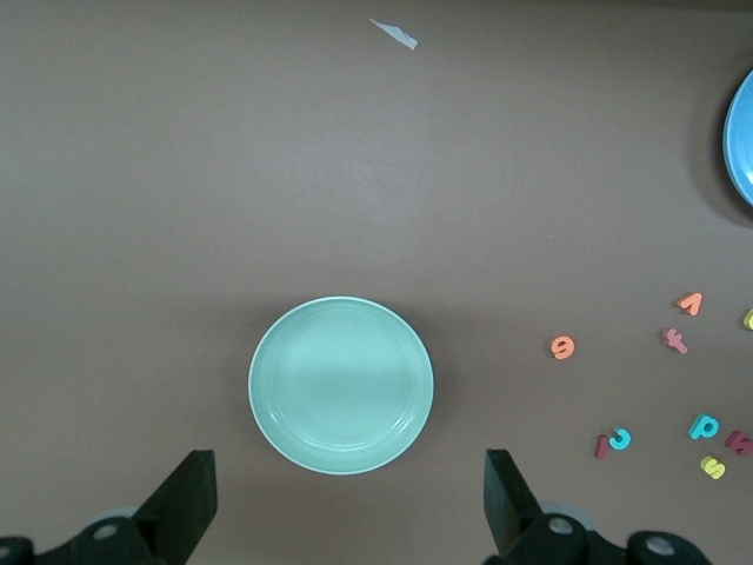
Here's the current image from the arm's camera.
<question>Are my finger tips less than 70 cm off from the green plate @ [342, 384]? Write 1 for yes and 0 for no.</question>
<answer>1</answer>
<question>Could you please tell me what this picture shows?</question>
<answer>It shows a plain grey-brown surface seen from above, with a mint-green plate, part of a blue round dish, and some small colourful letter-shaped pieces, with dark gripper fingers at the bottom edge.</answer>
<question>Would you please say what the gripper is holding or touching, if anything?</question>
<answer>The gripper doesn't appear to be holding or touching anything.</answer>
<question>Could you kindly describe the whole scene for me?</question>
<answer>A camera looks down on a plain grey-brown surface where a mint-green plate sits between two dark gripper fingers. Small letter-shaped pieces in orange, pink, red, blue and yellow are scattered to the right, and part of a blue round dish shows at the right edge. A small pale scrap lies near the top.</answer>
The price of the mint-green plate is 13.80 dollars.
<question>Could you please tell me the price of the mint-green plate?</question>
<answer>13.80 dollars</answer>
